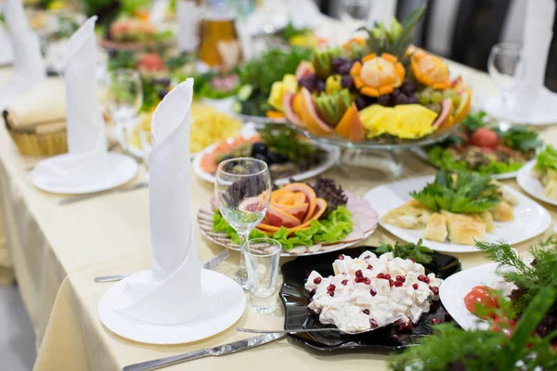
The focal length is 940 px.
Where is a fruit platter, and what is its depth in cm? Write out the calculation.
Location: (376, 93)
Opposite edges: (278, 96), (467, 89)
Apparent span = √((467 - 278)² + (96 - 89)²) = 189 px
True span ≈ 30.1 cm
Distance from the camera = focal length × true span / apparent span = 940 × 30.1 / 189 = 149.7 cm
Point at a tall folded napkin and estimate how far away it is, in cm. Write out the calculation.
Location: (170, 222)
Opposite edges: (164, 324), (179, 84)
Apparent span = √((179 - 164)² + (324 - 84)²) = 240 px
True span ≈ 29.2 cm
Distance from the camera = focal length × true span / apparent span = 940 × 29.2 / 240 = 114.4 cm
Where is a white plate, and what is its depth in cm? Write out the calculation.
Location: (507, 230)
Opposite edges: (364, 197), (548, 226)
Apparent span = √((548 - 364)² + (226 - 197)²) = 186 px
True span ≈ 27.8 cm
Distance from the camera = focal length × true span / apparent span = 940 × 27.8 / 186 = 140.5 cm
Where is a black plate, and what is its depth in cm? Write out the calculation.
Location: (345, 340)
Opposite edges: (282, 303), (444, 311)
Apparent span = √((444 - 282)² + (311 - 303)²) = 162 px
True span ≈ 20.0 cm
Distance from the camera = focal length × true span / apparent span = 940 × 20.0 / 162 = 116.0 cm
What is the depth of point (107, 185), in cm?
150.7
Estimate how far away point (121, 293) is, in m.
1.208
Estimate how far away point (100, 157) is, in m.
1.526
